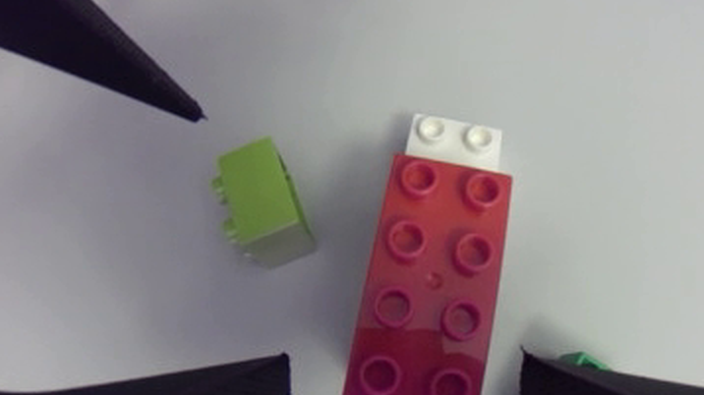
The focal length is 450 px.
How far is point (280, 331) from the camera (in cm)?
14.7
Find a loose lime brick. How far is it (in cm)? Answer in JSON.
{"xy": [262, 205], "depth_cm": 12.6}
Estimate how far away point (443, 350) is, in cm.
10.4
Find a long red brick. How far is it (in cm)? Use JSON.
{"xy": [433, 283], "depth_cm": 11.2}
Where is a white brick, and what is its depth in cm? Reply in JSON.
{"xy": [455, 132], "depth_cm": 14.8}
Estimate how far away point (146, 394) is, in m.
0.063
